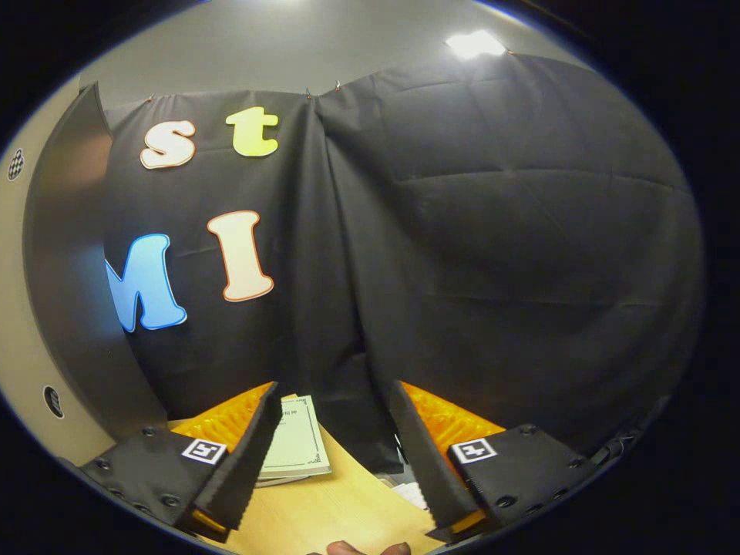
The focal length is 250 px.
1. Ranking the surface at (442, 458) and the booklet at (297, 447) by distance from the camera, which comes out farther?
It would be the booklet at (297, 447).
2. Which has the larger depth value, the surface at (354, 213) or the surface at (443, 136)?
The surface at (354, 213) is deeper.
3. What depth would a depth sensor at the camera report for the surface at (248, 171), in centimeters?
Depth: 62.6 centimeters.
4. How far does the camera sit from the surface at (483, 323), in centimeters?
Roughly 58.4 centimeters from the viewpoint.
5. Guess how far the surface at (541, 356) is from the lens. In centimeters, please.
Depth: 49.3 centimeters.
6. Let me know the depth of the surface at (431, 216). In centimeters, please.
About 62.2 centimeters.
